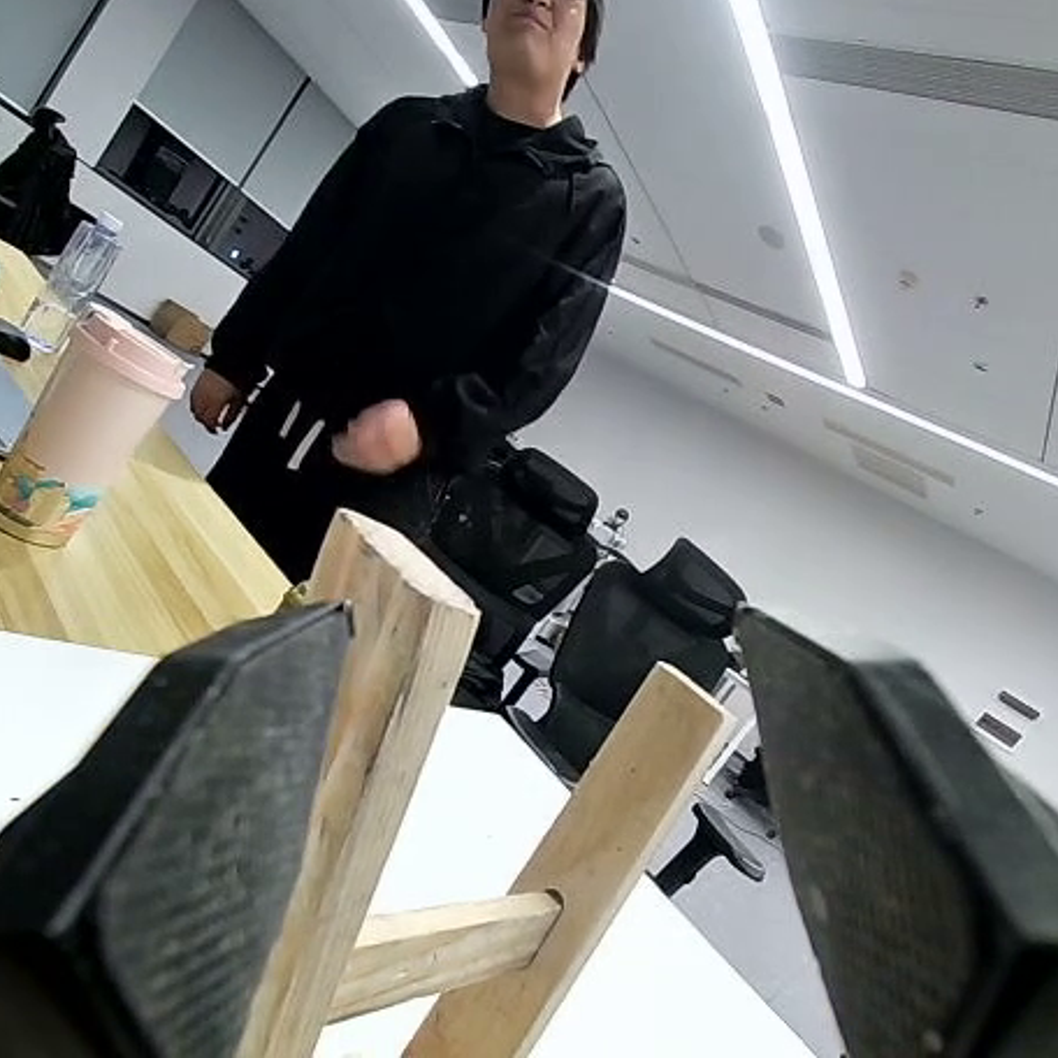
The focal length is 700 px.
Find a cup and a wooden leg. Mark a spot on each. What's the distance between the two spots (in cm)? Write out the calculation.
Cup: at (117, 379), depth ≈ 55.9 cm
Wooden leg: at (648, 769), depth ≈ 26.0 cm
Difference across the image ≈ 42.9 cm
Depth difference = 55.9 − 26.0 = 29.9 cm
Straight-line distance = √(difference across the image² + depth difference²) = √(42.9² + 29.9²) = 52.3 cm
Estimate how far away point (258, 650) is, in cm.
7.4
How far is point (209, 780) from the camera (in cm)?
6.3
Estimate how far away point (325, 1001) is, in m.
0.15
